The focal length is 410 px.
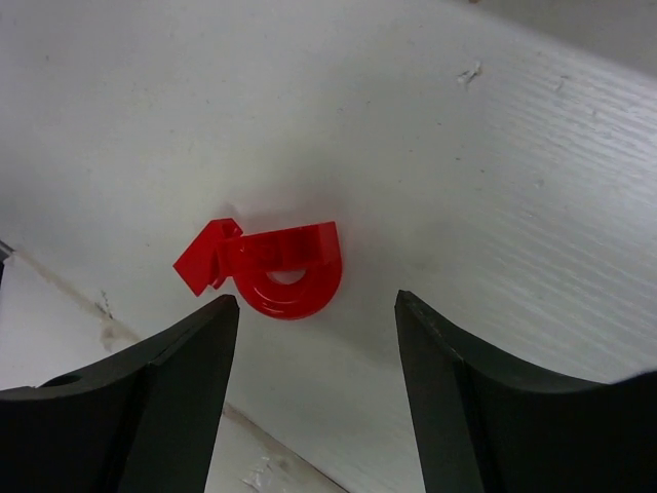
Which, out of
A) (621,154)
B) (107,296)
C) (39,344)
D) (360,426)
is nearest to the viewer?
(621,154)

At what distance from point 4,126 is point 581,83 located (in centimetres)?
29.4

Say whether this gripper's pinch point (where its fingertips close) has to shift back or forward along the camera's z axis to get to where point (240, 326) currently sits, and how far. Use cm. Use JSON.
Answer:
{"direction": "forward", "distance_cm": 4.6}

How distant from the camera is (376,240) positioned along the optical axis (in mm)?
166

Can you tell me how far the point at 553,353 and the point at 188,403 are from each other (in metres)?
0.13

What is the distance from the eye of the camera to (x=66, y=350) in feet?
0.78

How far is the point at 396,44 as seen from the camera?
0.15 meters

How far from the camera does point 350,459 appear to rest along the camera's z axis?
18.4cm

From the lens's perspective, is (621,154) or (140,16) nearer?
(621,154)

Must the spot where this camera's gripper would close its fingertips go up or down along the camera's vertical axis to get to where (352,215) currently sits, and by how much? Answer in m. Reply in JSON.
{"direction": "up", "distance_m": 0.033}

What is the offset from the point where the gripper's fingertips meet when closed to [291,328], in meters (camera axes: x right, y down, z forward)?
(-0.013, 0.017, 0.036)

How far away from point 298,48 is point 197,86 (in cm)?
5.2

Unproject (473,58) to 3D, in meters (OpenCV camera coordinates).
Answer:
(0.051, -0.068, 0.144)

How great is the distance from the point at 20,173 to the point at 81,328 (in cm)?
9.9

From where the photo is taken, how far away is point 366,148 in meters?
0.16

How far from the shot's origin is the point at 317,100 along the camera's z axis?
0.17 meters

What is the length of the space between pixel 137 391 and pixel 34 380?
0.24 m

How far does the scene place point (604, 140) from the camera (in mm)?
133

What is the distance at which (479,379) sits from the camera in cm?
7.1

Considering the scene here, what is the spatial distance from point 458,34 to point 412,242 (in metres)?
0.08

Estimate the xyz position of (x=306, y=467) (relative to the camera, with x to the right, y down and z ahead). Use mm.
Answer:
(-11, 104, 191)

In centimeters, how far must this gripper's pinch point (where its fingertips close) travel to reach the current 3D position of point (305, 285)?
2.6

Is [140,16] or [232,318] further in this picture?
[140,16]

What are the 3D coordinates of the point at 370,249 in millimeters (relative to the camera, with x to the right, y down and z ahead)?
(16, 0, 167)

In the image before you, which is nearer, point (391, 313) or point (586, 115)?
point (586, 115)

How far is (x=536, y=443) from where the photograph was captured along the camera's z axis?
5.4cm

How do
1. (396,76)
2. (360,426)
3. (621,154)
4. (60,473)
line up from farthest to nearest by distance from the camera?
(360,426) → (396,76) → (621,154) → (60,473)
